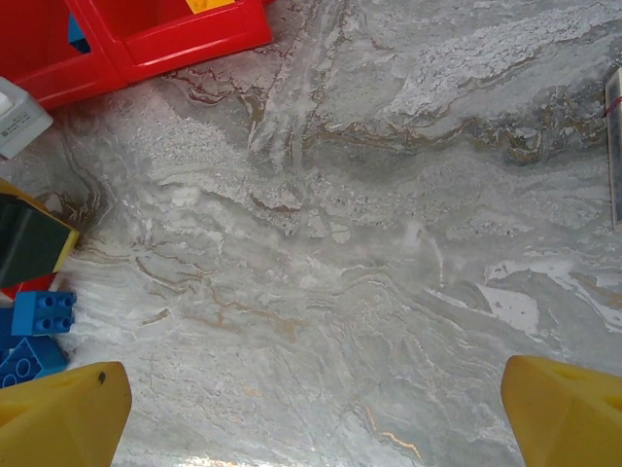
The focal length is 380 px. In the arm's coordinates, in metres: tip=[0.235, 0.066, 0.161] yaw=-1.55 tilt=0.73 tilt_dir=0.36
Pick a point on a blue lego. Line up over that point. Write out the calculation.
Blue lego: pixel (44, 311)
Where the gripper would land: (384, 346)
Gap right in the picture: about -0.246 m
Gap up in the picture: about 0.026 m
Picture right, in the arm's axes = (cos(yaw), sin(yaw)) = (cos(-1.55), sin(-1.55)) = (0.021, -1.000)
Picture up, in the arm's axes = (-sin(yaw), cos(yaw)) = (1.000, 0.021)
Move = gap right * picture right + gap up * picture up = -0.246 * (0.021, -1.000) + 0.026 * (1.000, 0.021) = (0.021, 0.247) m
Goal = tip + move = (0.235, 0.066) + (0.021, 0.247) = (0.256, 0.313) m
Distance to move = sqrt(0.021^2 + 0.247^2) = 0.248 m
Already lined up (within 0.02 m)? 0.248 >= 0.02, so no
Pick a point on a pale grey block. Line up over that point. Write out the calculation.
Pale grey block: pixel (18, 115)
Where the gripper would land: (384, 346)
Gap right in the picture: about -0.206 m
Gap up in the picture: about 0.142 m
Picture right, in the arm's axes = (cos(yaw), sin(yaw)) = (cos(-1.55), sin(-1.55)) = (0.021, -1.000)
Picture up, in the arm's axes = (-sin(yaw), cos(yaw)) = (1.000, 0.021)
Move = gap right * picture right + gap up * picture up = -0.206 * (0.021, -1.000) + 0.142 * (1.000, 0.021) = (0.138, 0.209) m
Goal = tip + move = (0.235, 0.066) + (0.138, 0.209) = (0.373, 0.275) m
Distance to move = sqrt(0.138^2 + 0.209^2) = 0.250 m
Already lined up (within 0.02 m)? 0.250 >= 0.02, so no
